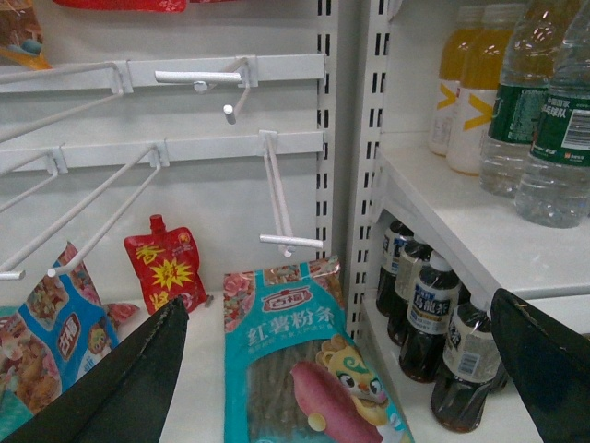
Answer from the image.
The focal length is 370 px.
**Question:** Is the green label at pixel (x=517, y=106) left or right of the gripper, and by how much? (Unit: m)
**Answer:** 0.205 metres to the right or so.

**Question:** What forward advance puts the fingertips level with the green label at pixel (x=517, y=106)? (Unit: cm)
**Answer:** 29.8 centimetres ahead.

